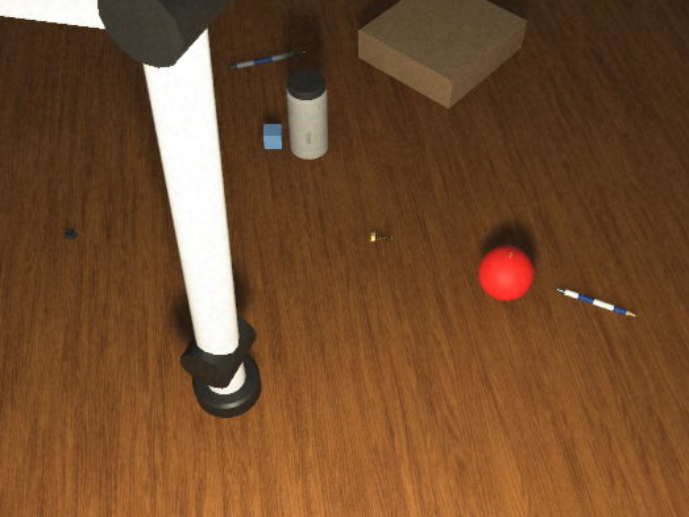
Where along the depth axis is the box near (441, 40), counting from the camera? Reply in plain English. The depth is 4.7 feet.
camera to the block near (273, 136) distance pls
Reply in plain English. The camera is 4.4 feet from the block near (273, 136).
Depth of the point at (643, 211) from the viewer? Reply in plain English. It's roughly 4.2 feet from the lens.
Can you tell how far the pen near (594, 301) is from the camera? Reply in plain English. Its depth is about 3.8 feet.
